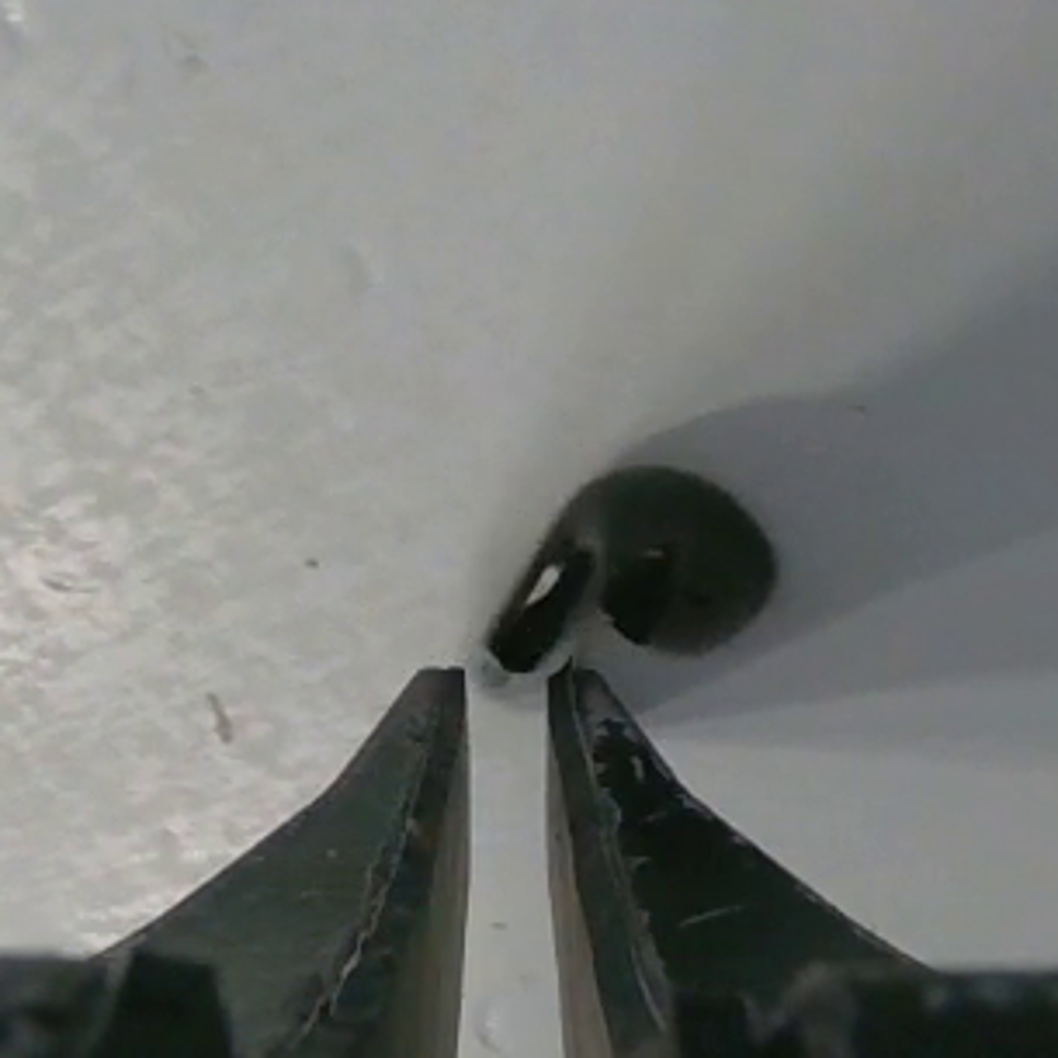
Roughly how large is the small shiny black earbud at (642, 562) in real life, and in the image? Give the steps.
Actual span: about 2.3 cm
Edges: (521, 576), (773, 549)
Apparent span = sqrt((773 - 521)^2 + (576 - 549)^2) = 253 px
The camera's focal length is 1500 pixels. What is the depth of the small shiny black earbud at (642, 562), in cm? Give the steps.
Distance = focal length * actual span / apparent span = 1500 * 2.3 / 253 = 13.6 cm
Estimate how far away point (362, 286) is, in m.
0.13
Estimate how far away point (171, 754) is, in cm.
17.2
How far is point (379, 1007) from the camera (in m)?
0.07
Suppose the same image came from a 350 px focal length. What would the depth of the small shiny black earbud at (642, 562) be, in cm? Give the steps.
Distance = focal length * actual span / apparent span = 350 * 2.3 / 253 = 3.2 cm
